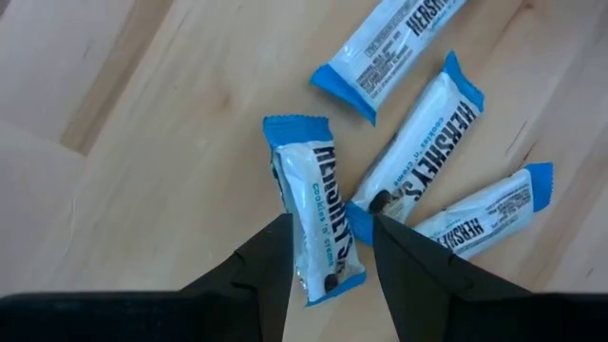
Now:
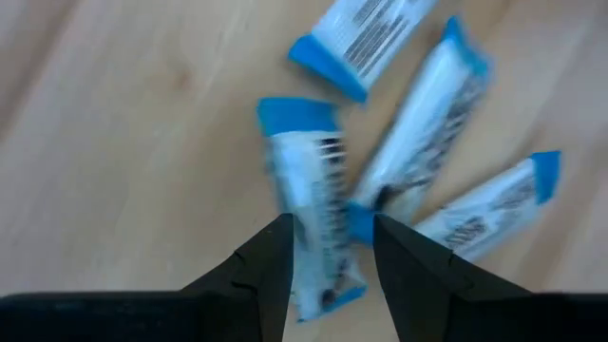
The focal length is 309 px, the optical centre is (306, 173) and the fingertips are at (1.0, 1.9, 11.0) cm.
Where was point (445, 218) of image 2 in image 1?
[444, 219]
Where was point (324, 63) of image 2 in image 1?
[339, 87]
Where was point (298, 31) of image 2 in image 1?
[321, 60]
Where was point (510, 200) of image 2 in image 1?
[506, 206]
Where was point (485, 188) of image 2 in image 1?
[482, 194]
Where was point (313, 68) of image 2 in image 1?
[330, 91]
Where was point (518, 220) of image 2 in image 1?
[514, 224]
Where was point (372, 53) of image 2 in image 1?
[380, 79]
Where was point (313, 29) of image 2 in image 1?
[331, 60]
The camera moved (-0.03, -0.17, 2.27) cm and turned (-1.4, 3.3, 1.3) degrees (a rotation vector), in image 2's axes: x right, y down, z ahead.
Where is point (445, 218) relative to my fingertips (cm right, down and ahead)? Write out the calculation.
Same point in image 1: (444, 219)
Lens distortion: small
Without the rotation = (444, 219) rotated by (1.4, -3.3, -1.3) degrees = (424, 207)
Shift in x = 424 - 445 = -21 px
Pixels from centre = 424 - 306 = 118 px
Depth = (focal length * move right - pixels from centre * move ahead) / shift = (309 * (-0.03) - 118 * 2.27) / (-21) = (-9.27 - 267.86) / (-21) = -277.13 / (-21) = 13.2 cm
Right of the camera = (x - centre x) * depth / focal length = (445 - 306) * 13.2 / 309 = 5.9 cm
Down from the camera = (y - centre y) * depth / focal length = (218 - 173) * 13.2 / 309 = 1.9 cm
Offset = (right, down, depth) - fingertips = (5.9, 1.9, 13.2) - (1.0, 1.9, 11.0) = (4.9, 0.0, 2.2) cm
Is that point where the fingertips would close? no
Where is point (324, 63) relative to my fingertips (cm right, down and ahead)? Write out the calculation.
Same point in image 1: (339, 87)
Lens distortion: small
Without the rotation = (339, 87) rotated by (1.4, -3.3, -1.3) degrees = (319, 79)
Shift in y = 79 - 63 = 16 px
Pixels from centre = 79 - 173 = -94 px
Depth = (focal length * move down - pixels from centre * move ahead) / shift = (309 * (-0.17) - (-94) * 2.27) / 16 = (-52.53 - (-213.38)) / 16 = 160.85 / 16 = 10.1 cm
Right of the camera = (x - centre x) * depth / focal length = (324 - 306) * 10.1 / 309 = 0.6 cm
Down from the camera = (y - centre y) * depth / focal length = (63 - 173) * 10.1 / 309 = -3.6 cm
Offset = (right, down, depth) - fingertips = (0.6, -3.6, 10.1) - (1.0, 1.9, 11.0) = (-0.4, -5.5, -0.9) cm
Is that point where the fingertips would close? no
